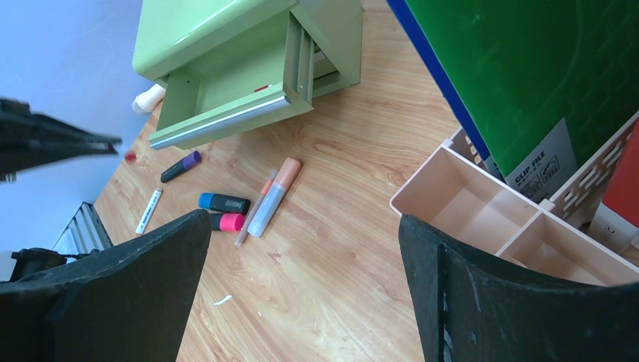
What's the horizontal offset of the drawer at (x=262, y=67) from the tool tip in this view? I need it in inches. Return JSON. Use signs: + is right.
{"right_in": -3}
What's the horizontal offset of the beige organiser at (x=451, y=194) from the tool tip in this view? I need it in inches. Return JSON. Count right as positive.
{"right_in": 5}
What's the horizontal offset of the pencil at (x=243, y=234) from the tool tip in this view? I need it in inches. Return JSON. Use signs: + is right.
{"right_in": -4}
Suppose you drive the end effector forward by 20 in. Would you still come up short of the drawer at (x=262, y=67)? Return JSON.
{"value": false}
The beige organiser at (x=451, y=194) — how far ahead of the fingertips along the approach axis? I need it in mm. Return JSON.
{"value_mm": 104}
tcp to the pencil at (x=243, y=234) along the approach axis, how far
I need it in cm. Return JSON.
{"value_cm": 15}
